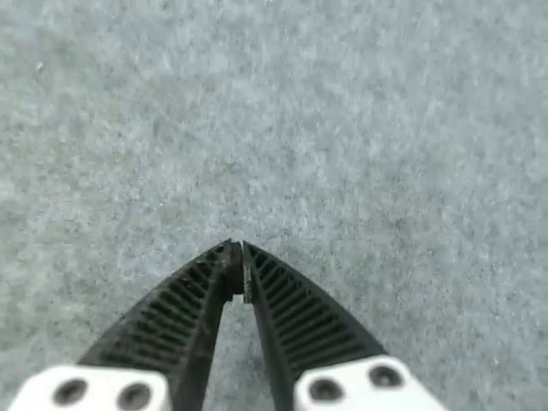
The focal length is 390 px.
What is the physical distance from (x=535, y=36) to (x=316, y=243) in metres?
0.231

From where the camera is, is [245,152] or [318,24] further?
[318,24]

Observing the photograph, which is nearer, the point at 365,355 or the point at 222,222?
the point at 365,355

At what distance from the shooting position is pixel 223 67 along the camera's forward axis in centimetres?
19.9

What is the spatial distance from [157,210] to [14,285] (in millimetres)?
58

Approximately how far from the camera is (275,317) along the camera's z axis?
98 millimetres

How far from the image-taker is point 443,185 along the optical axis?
0.680 feet

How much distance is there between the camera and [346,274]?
7.01 inches

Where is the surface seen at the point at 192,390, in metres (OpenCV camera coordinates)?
(-0.017, 0.042, 0.086)

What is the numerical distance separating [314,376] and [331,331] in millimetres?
18

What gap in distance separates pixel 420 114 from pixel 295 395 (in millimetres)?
188

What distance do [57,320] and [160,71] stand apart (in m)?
0.118

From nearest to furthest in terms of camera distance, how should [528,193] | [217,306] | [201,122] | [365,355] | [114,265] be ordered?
[365,355]
[217,306]
[114,265]
[201,122]
[528,193]

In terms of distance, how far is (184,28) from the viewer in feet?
0.660

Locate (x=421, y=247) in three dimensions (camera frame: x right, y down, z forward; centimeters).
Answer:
(7.5, 2.4, 19.2)

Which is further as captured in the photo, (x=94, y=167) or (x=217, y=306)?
(x=94, y=167)

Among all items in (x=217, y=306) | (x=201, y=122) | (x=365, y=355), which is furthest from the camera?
(x=201, y=122)

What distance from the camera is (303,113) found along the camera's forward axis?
20.1 cm

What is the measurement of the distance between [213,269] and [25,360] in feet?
0.267

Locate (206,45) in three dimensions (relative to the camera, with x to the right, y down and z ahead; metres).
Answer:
(-0.032, -0.079, 0.201)

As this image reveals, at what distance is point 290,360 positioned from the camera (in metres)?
0.085

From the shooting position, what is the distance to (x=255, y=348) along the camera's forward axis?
0.158 m

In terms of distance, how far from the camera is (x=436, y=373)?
172 millimetres
